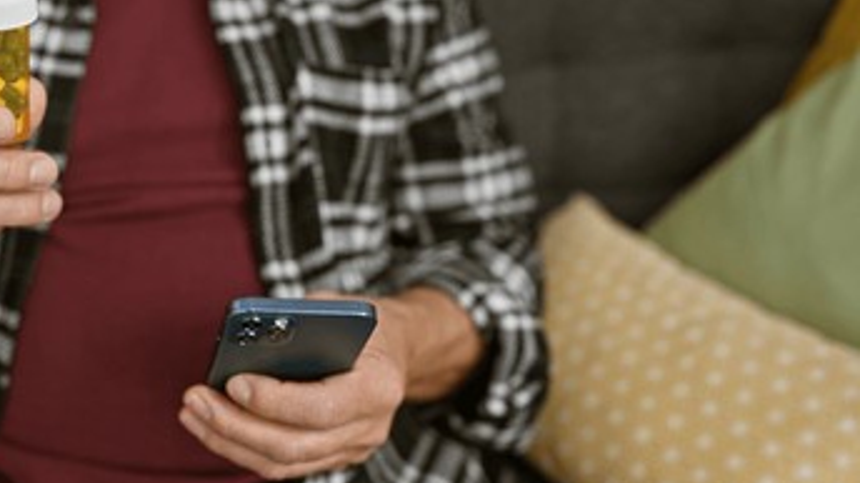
(1) Could you estimate how far the smartphone is from the camera? Reply in plain English.
Solution: Looks like 1.1 metres.
